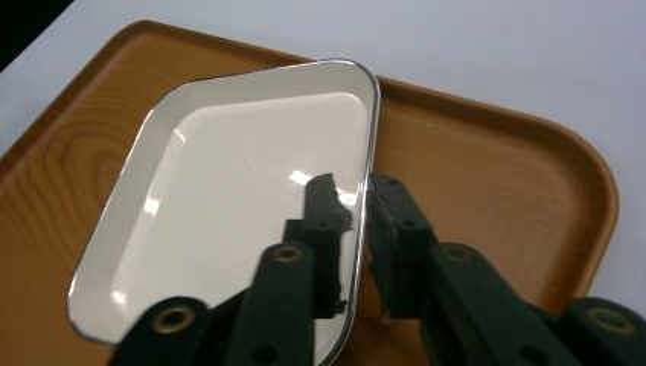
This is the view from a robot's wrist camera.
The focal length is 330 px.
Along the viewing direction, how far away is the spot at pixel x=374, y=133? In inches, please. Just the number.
5.6
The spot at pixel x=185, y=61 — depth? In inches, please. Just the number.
10.1
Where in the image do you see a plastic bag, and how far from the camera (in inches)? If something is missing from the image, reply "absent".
absent
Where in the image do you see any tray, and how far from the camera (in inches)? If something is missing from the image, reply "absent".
x=494, y=176, 5.3 inches
